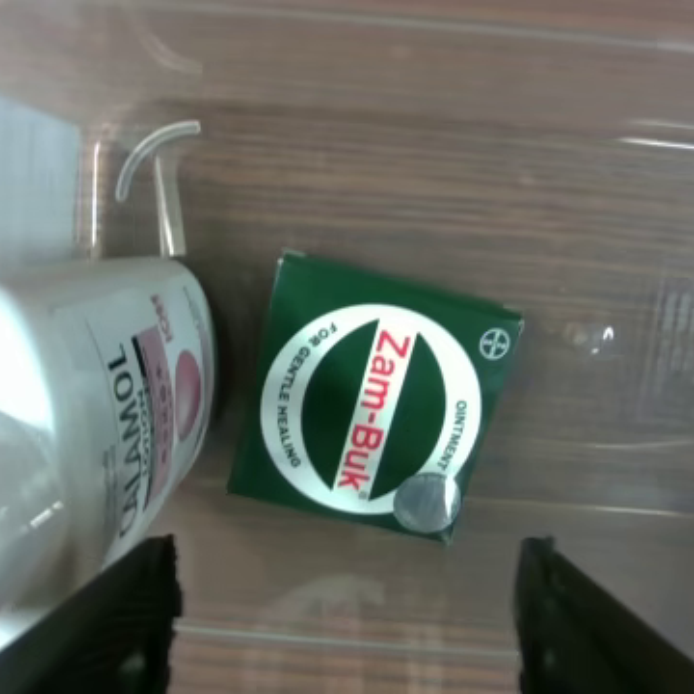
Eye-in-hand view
Which way should you move, and how far in each direction, so you point directly at the container near <660, 170>?
9.0 centimeters right; 3.9 centimeters up
What 3D move, in the hand's own frame, puts the fingertips on the green Zam-Buk box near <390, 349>?
1.1 centimeters right; 0.3 centimeters up; 7.0 centimeters forward
How far forward must the end effector still travel before its fingertips come level with the container near <660, 170>?
11.4 centimeters
